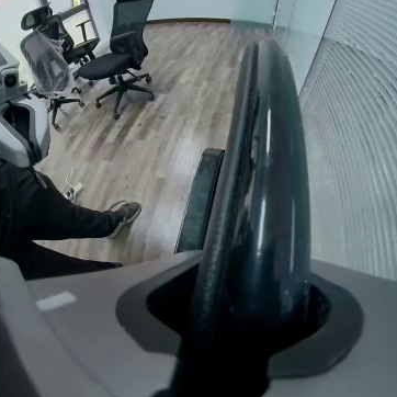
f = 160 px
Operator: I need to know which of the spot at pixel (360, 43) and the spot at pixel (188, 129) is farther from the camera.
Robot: spot at pixel (188, 129)
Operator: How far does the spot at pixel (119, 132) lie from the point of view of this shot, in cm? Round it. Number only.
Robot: 143
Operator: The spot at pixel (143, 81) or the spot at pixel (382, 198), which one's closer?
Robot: spot at pixel (382, 198)
